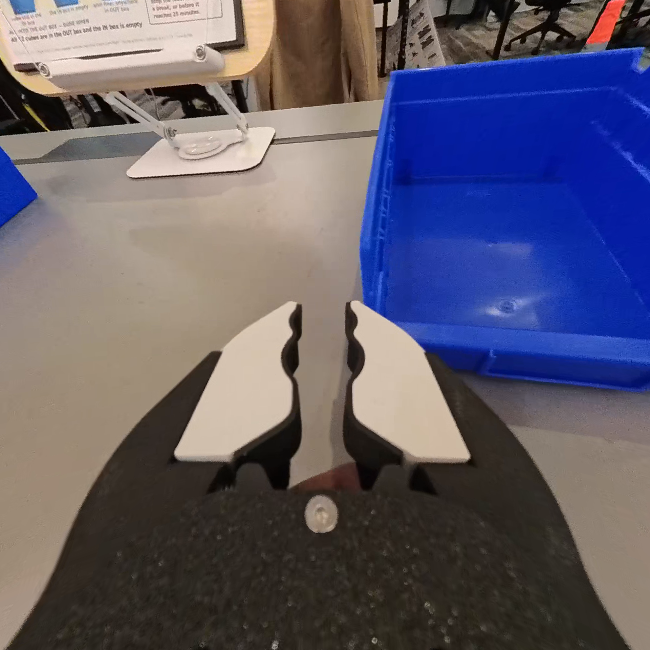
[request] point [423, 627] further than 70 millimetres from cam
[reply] no
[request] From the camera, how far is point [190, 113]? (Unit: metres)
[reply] I'd say 2.433 metres.
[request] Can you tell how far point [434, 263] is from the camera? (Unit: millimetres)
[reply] It's roughly 250 millimetres from the lens.
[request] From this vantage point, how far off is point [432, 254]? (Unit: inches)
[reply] Looks like 10.2 inches.
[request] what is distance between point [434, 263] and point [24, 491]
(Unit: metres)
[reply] Best guess: 0.337 metres.
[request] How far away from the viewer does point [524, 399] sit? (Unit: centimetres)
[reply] Maybe 17.1 centimetres.
